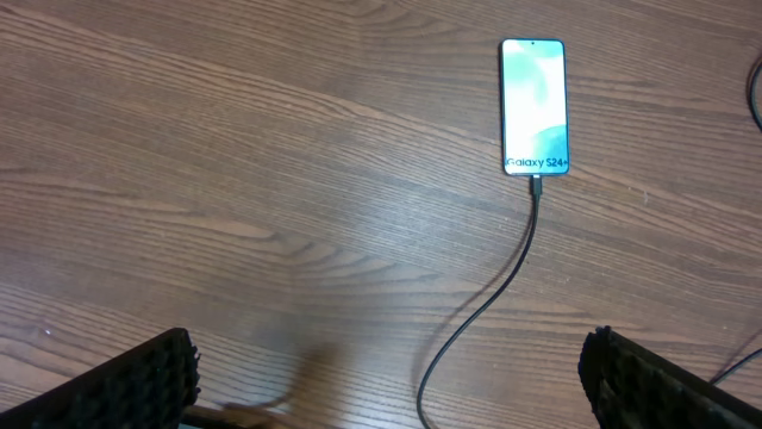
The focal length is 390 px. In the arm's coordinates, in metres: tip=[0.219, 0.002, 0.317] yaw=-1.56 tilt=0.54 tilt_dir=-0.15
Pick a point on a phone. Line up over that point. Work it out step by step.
Phone: pixel (532, 58)
Spot straight below the gripper: (352, 270)
Offset right in the picture ≈ 0.201 m
Offset up in the picture ≈ 0.239 m
Picture right, in the arm's axes = (cos(yaw), sin(yaw)) = (cos(-1.56), sin(-1.56)) = (0.011, -1.000)
Picture up, in the arm's axes = (-sin(yaw), cos(yaw)) = (1.000, 0.011)
Move = offset right × picture right + offset up × picture up = 0.201 × (0.011, -1.000) + 0.239 × (1.000, 0.011) = (0.241, -0.198) m
Target = tip + move = (0.219, 0.002) + (0.241, -0.198) = (0.460, -0.196) m
Length of the move = √(0.241² + (-0.198)²) = 0.312 m
Lined up before moving (within 0.02 m)? 0.312 ≥ 0.02, so no
